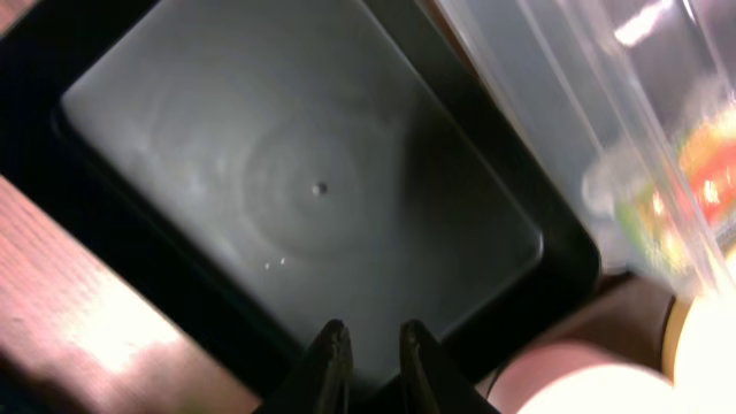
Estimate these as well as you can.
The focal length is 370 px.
Prompt: What's the distance to point (369, 60) from the camera position?
a) 425mm b) 199mm c) 93mm
Response: b) 199mm

Prompt: the depth at point (124, 368)?
a) 411mm b) 227mm
Response: b) 227mm

Prompt: Would point (238, 350) be more than 110mm from the camera in this shot?
a) No b) Yes
Response: b) Yes

